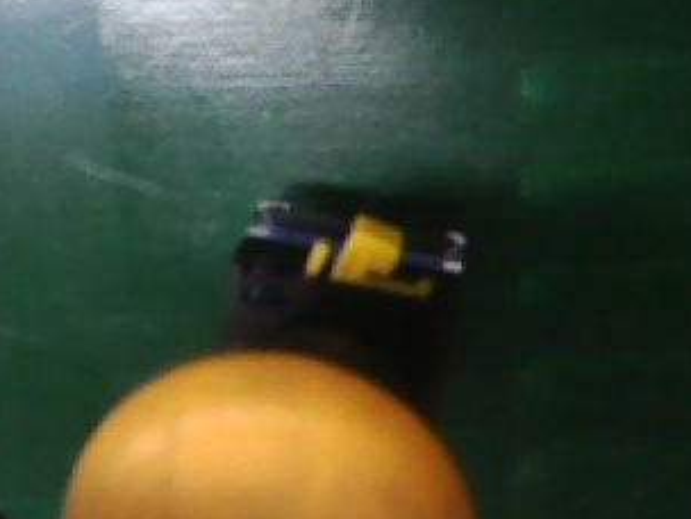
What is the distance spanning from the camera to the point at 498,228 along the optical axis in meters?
0.16

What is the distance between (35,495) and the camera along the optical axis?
0.599 ft

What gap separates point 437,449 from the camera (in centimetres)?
11.8

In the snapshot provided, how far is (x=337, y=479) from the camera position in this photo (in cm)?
11.0

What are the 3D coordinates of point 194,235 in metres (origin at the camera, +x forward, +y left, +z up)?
(0.169, 0.023, 0.004)

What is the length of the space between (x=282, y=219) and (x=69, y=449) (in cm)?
5.8

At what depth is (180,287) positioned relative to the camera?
0.562 feet

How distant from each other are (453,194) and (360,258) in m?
0.03

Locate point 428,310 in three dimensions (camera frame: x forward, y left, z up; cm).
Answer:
(14.6, -1.1, -0.7)

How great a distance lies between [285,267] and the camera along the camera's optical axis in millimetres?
146

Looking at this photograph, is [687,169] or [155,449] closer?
[155,449]

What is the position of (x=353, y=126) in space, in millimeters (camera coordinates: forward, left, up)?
(163, -1, 19)

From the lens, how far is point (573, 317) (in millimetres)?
167

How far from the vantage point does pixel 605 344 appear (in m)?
0.17

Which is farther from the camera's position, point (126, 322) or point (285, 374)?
point (126, 322)

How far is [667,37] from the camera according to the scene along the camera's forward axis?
0.511 feet

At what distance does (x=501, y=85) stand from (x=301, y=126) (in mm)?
29

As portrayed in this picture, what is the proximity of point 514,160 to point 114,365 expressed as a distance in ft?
0.23

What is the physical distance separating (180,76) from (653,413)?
8.7 cm

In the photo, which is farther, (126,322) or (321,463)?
(126,322)

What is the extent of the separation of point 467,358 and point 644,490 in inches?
1.36
